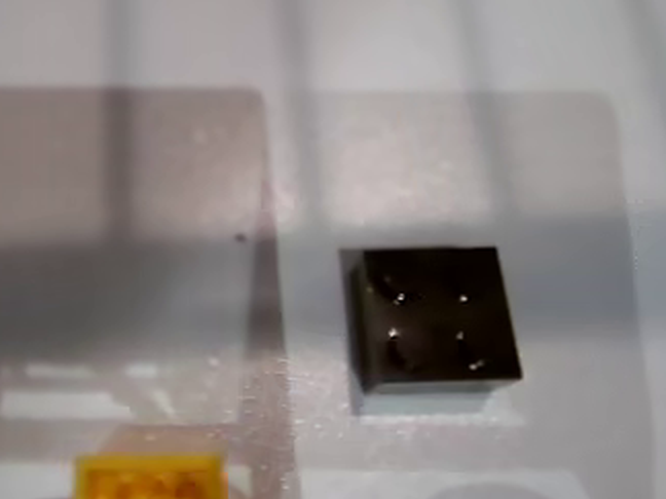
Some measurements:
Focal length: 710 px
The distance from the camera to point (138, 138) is 10.1 cm.
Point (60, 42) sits 10.3 cm from the camera.
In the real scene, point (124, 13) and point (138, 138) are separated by 2.1 cm, point to point.
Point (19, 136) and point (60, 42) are 1.6 cm apart.
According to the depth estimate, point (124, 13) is 10.5 cm from the camera.
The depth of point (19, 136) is 9.9 cm.
